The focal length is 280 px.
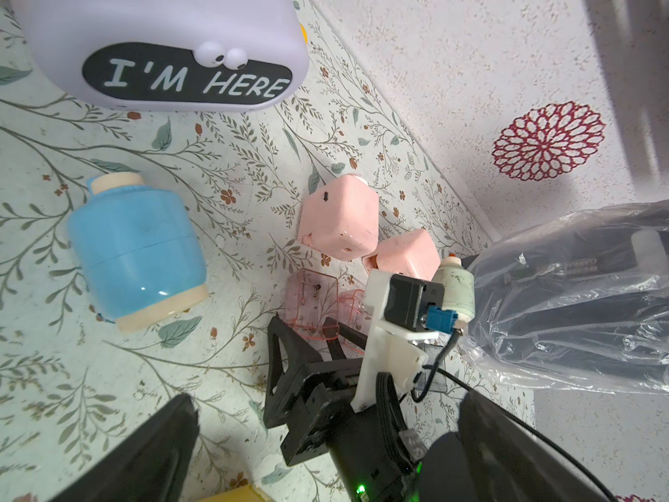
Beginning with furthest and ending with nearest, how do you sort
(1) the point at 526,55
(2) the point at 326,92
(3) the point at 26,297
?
(1) the point at 526,55 → (2) the point at 326,92 → (3) the point at 26,297

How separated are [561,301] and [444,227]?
21.2 centimetres

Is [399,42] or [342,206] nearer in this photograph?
[342,206]

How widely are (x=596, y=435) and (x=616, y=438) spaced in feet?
0.114

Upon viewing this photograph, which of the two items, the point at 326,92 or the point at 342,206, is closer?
the point at 342,206

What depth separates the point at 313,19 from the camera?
1.277 feet

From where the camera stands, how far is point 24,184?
0.573 ft

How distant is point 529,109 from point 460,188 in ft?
0.563

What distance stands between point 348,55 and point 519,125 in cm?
33.5

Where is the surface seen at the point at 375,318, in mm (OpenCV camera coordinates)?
(27, 41, 185)

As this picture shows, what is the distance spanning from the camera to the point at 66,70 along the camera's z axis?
0.163 metres

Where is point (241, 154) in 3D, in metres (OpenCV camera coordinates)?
(-0.092, -0.089, 0.276)

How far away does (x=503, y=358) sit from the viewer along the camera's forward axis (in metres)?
0.422

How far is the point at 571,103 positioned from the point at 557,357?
0.382 meters

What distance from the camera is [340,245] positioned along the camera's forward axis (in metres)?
0.258

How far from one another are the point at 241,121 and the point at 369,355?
0.793ft

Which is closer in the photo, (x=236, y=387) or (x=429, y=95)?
(x=236, y=387)

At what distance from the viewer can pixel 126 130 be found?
0.708 feet

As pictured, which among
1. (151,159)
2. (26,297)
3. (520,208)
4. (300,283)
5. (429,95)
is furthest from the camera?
(520,208)

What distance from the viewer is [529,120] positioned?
19.66 inches

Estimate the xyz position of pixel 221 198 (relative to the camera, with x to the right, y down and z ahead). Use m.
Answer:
(-0.103, -0.045, 0.255)

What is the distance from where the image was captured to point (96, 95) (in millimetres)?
190

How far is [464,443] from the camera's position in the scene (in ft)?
0.291
